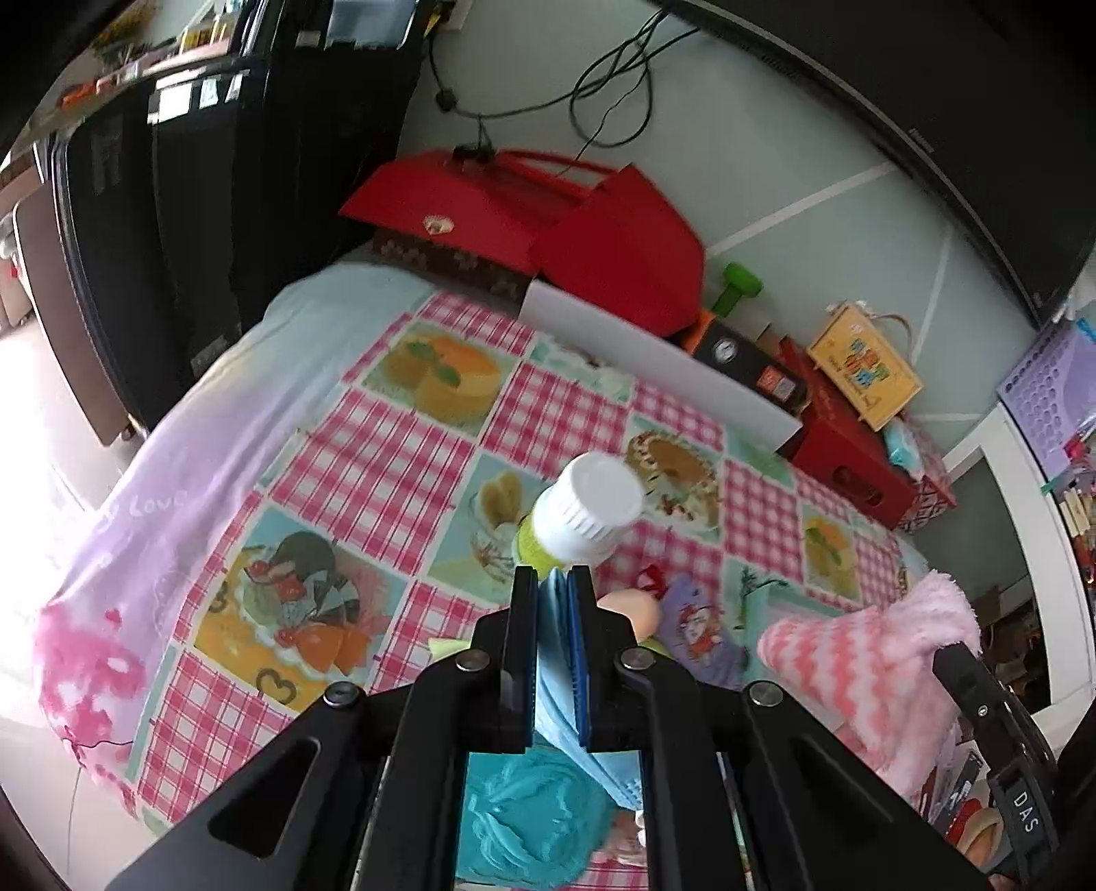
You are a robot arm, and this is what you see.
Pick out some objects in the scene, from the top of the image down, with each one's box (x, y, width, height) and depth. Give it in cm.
- green dumbbell: [712, 262, 52, 55], 62.2 cm
- yellow box: [807, 303, 116, 128], 56.1 cm
- red gift box: [781, 337, 136, 191], 55.3 cm

